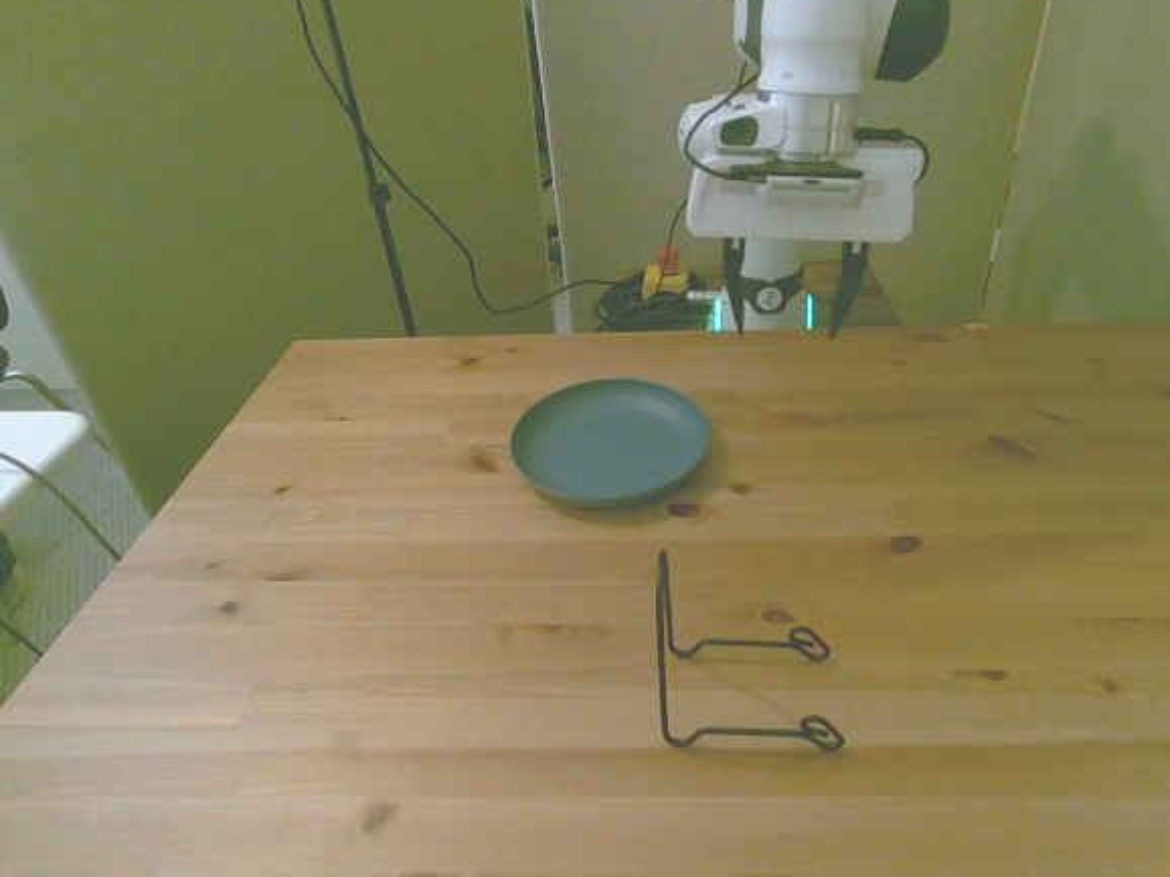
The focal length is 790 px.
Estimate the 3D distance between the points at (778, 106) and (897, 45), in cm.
13.7
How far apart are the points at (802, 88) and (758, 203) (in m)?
0.104
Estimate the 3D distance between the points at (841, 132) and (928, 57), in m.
0.137
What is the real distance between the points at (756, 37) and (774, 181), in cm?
12.1
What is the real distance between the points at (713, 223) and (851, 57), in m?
0.173
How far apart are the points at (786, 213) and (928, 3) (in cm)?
21.0
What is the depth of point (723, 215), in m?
0.703
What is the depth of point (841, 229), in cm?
70.1
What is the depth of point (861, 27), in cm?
61.6
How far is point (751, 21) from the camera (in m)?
0.673
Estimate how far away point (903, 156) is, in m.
0.676
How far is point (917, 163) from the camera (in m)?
0.686
